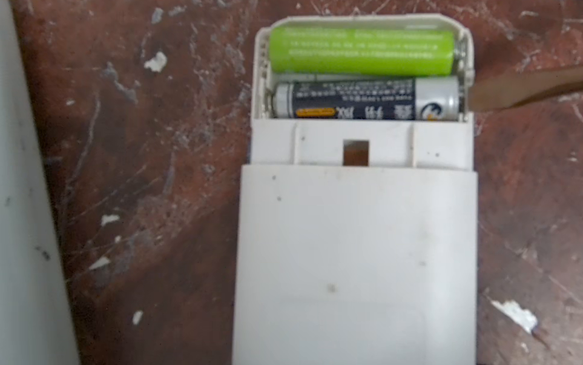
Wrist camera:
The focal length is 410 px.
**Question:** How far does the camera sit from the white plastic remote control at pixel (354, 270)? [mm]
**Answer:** Maybe 85 mm.

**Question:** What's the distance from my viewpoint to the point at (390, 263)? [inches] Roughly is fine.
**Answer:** The depth is 3 in.

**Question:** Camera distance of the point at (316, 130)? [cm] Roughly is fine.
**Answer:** The point at (316, 130) sits about 9 cm away.

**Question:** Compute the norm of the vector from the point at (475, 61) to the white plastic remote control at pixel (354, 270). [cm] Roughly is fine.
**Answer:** Just about 6 cm.

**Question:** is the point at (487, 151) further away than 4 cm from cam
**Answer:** yes

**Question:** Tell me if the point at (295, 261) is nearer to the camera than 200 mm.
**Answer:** yes

